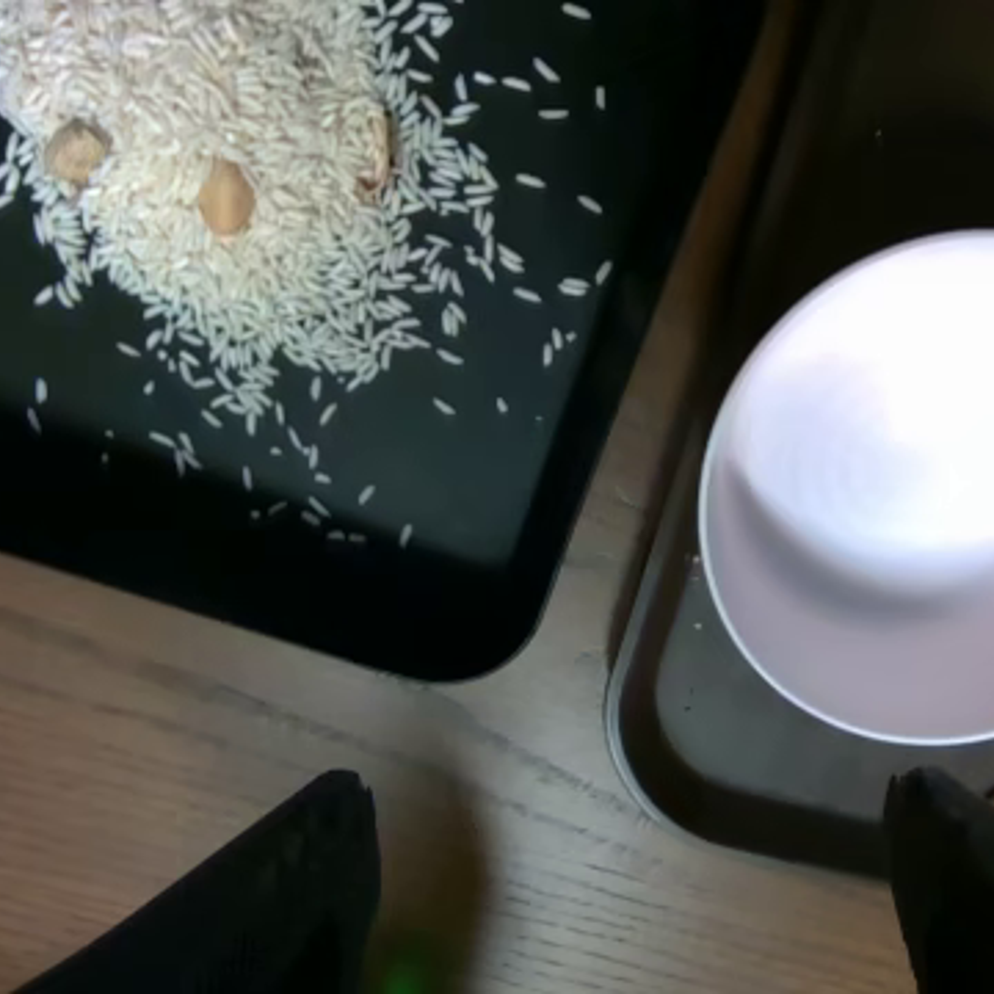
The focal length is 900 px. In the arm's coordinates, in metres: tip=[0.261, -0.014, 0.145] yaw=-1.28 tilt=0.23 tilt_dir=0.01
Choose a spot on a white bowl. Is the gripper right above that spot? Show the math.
White bowl: at (959, 495)
Going straight down, the gripper lands at: (587, 499)
Offset right in the picture ≈ 0.101 m
Offset up in the picture ≈ 0.000 m
Picture right, in the arm's axes = (cos(yaw), sin(yaw)) = (cos(-1.28), sin(-1.28)) = (0.287, -0.958)
Picture up, in the arm's axes = (-sin(yaw), cos(yaw)) = (0.958, 0.287)
Move = offset right × picture right + offset up × picture up = 0.101 × (0.287, -0.958) + 0.000 × (0.958, 0.287) = (0.029, -0.097) m
New position = tip + move = (0.261, -0.014) + (0.029, -0.097) = (0.290, -0.111) m
Distance to move = √(0.029² + (-0.097)²) = 0.101 m
Lined up (within 0.02 m)? 0.101 ≥ 0.02, so no
